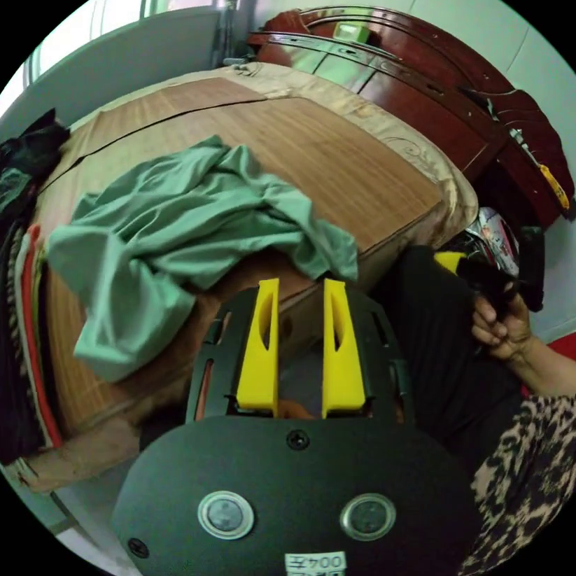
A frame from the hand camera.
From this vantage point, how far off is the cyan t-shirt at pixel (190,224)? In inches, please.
Around 10.0 in.

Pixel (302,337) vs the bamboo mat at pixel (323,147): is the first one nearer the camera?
Yes.

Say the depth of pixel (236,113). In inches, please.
Around 20.8 in.

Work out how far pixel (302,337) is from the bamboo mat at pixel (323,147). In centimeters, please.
Around 52.1 cm.

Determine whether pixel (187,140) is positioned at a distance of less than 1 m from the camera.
Yes.

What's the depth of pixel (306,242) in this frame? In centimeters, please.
Around 28.9 cm.

